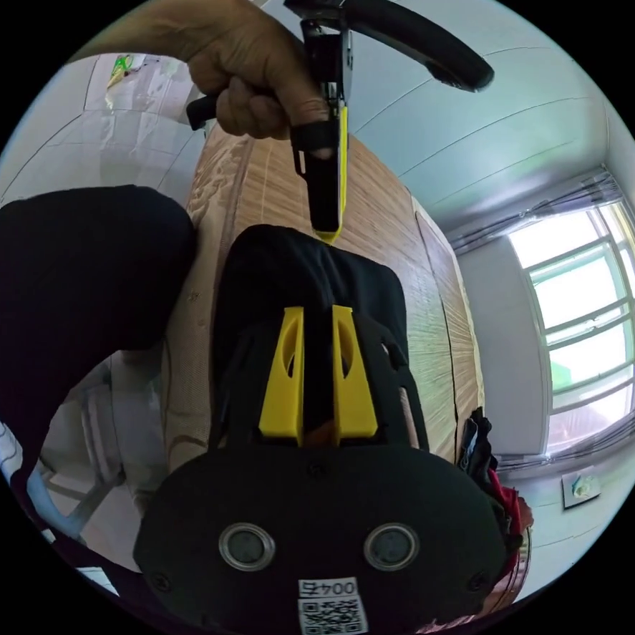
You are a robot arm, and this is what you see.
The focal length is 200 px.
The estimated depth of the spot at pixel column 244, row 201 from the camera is 9.3 inches.
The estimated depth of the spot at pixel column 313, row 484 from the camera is 1.6 inches.
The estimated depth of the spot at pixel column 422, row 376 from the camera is 17.5 inches.
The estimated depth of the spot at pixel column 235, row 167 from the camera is 9.8 inches.
